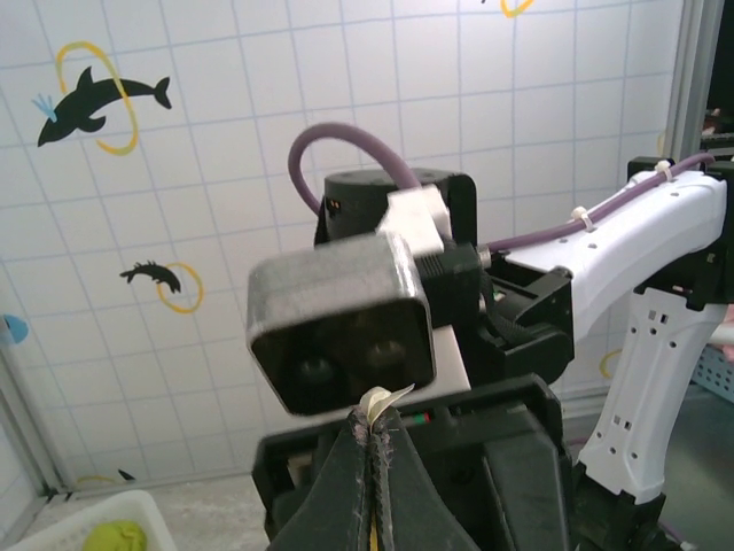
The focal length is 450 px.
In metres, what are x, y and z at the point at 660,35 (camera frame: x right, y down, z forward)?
(0.399, -0.329, 0.603)

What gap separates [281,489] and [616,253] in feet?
0.808

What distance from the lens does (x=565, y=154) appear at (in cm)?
64.7

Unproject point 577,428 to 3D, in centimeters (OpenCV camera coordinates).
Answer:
(34.0, 24.2, 71.7)

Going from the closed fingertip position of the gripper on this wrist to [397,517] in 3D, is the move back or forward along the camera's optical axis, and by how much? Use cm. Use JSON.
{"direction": "back", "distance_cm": 3.9}

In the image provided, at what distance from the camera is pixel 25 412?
2.267ft

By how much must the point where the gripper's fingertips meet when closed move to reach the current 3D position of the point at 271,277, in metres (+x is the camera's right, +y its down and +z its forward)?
(-0.024, -0.033, 0.013)

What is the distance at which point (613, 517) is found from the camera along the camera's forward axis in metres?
0.421

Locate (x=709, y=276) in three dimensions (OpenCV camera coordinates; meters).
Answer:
(0.272, -0.001, 0.352)

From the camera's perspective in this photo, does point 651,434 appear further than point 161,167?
No

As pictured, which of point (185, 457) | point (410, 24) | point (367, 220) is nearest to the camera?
point (367, 220)

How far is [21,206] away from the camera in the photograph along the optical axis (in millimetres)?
599

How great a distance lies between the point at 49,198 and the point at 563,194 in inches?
28.54

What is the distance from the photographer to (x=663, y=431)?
40.5 centimetres

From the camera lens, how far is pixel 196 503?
25.80 inches

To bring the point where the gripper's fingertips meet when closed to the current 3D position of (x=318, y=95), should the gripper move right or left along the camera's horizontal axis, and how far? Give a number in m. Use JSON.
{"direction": "left", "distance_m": 0.064}

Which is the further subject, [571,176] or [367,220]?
[571,176]

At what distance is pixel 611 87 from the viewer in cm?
62.1

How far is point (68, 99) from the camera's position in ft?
1.837

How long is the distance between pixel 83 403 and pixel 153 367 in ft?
0.436

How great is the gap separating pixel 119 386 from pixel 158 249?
24.4 cm

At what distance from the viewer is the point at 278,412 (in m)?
0.754

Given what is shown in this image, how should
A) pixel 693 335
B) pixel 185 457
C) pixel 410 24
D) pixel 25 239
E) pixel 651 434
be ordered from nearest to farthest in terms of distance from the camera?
pixel 693 335 < pixel 651 434 < pixel 410 24 < pixel 25 239 < pixel 185 457

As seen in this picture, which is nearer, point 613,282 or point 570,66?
point 613,282

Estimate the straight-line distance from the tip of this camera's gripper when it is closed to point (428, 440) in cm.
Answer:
4.3

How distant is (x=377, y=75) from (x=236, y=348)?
17.74 inches

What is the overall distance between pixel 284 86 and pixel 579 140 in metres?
0.420
